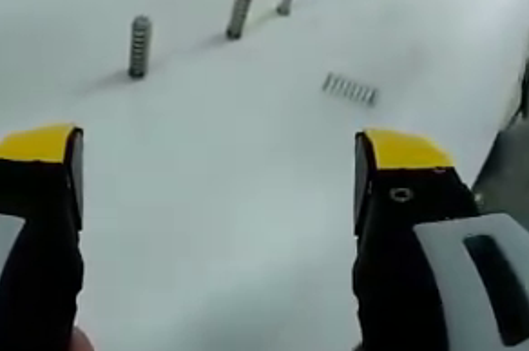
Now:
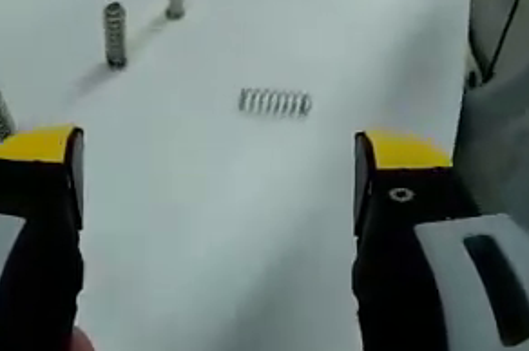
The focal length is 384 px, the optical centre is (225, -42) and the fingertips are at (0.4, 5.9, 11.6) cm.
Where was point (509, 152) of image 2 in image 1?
out of view
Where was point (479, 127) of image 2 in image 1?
[511, 156]
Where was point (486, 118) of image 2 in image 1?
[518, 148]
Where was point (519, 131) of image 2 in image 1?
out of view
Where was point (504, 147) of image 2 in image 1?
out of view
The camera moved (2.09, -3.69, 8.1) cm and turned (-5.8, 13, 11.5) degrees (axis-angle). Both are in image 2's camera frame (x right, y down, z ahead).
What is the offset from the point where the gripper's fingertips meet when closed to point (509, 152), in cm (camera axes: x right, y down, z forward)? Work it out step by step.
Same point in image 1: out of view, so can't triangulate
Depth by eye: about 20.7 cm
Right of the camera: about 22.1 cm
Down from the camera: about 15.1 cm
Offset = (right, down, depth) - fingertips = (22.1, 15.1, 20.7) - (0.4, 5.9, 11.6) = (21.7, 9.2, 9.1) cm
Between the fingers? no
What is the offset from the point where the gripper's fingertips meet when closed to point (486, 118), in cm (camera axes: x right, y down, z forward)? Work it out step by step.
Same point in image 1: (518, 148)
Lens distortion: large, but it mostly cancels out here
Without the rotation = (518, 148) rotated by (5.8, -13, -11.5) degrees = (414, 37)
Parallax in y = 37 - 118 = -81 px
Pixels from centre = 37 - (-42) = 79 px
Depth = (focal length * move down - pixels from centre * move ahead) / parallax = (384 * (-3.69) - 79 * 8.1) / (-81) = (-1416.96 - 639.9) / (-81) = -2056.86 / (-81) = 25.4 cm
Right of the camera: about 22.6 cm
Down from the camera: about 13.9 cm
Offset = (right, down, depth) - fingertips = (22.6, 13.9, 25.4) - (0.4, 5.9, 11.6) = (22.2, 8.0, 13.8) cm
Between the fingers? no
